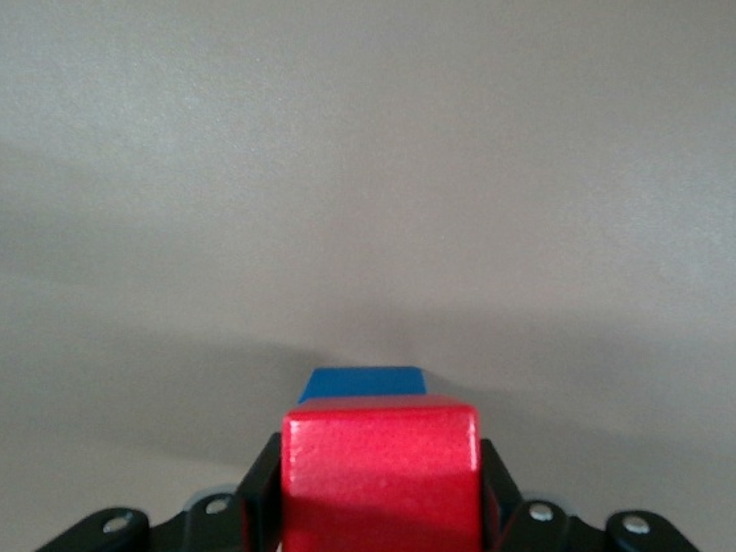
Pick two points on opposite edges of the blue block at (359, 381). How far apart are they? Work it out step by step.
Actual size ~ 4.8 cm
Edges: (307, 386), (422, 377)
Size in the image = sqrt((422 - 307)**2 + (386 - 377)**2) = 115 px
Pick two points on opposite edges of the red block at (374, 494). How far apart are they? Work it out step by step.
Actual size ~ 5.1 cm
Edges: (283, 494), (479, 494)
Size in the image = 479 - 283 = 196 px
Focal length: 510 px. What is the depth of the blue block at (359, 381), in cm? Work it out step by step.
Distance from the camera = focal length * actual size / size in the image = 510 * 4.8 / 115 = 21.3 cm
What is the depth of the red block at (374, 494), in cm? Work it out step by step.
Distance from the camera = focal length * actual size / size in the image = 510 * 5.1 / 196 = 13.3 cm
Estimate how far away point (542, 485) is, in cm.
24.8
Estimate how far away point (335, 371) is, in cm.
22.8
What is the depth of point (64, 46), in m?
0.213
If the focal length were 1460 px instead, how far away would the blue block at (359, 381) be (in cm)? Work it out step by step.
Distance from the camera = focal length * actual size / size in the image = 1460 * 4.8 / 115 = 60.9 cm
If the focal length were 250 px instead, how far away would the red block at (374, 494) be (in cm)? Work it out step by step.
Distance from the camera = focal length * actual size / size in the image = 250 * 5.1 / 196 = 6.5 cm
